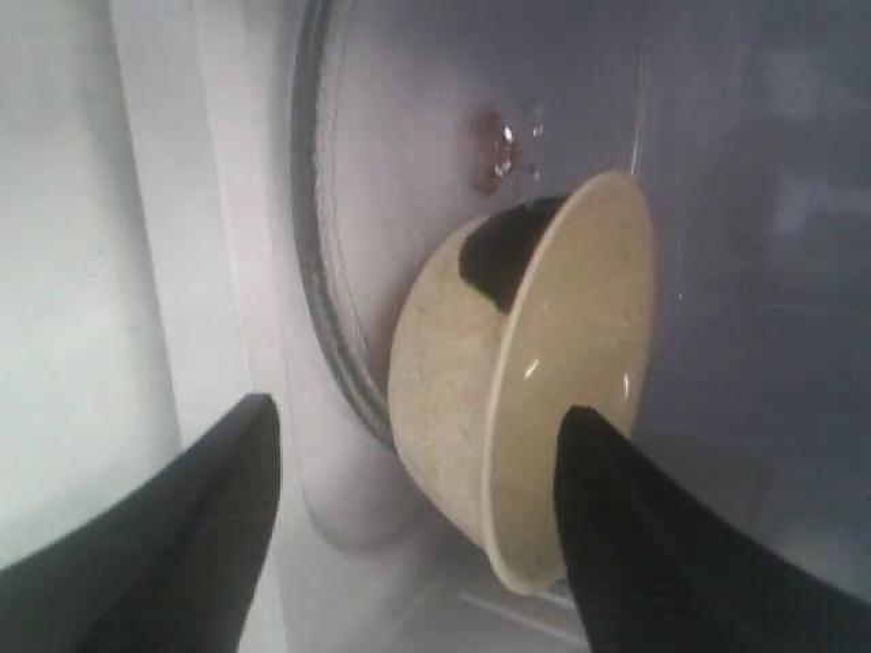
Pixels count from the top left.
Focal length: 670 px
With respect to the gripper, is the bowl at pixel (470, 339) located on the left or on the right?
Right.

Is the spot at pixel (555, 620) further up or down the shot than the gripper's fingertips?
Down.

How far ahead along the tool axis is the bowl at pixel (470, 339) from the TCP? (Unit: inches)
2.2 in.

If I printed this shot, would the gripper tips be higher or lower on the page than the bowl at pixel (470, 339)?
Lower.

